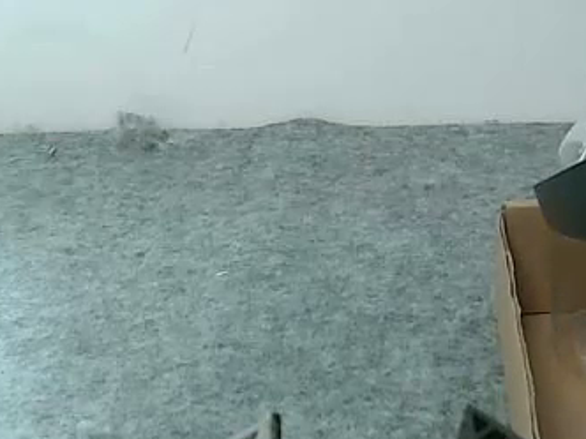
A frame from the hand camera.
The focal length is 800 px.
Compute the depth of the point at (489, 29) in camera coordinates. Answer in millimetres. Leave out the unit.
539

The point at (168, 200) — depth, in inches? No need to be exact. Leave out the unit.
20

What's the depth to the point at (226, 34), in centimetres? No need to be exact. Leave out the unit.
58

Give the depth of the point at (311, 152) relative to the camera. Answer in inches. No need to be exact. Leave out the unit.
21

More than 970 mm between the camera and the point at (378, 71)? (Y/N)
N.

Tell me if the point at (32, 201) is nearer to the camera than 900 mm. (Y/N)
Y.

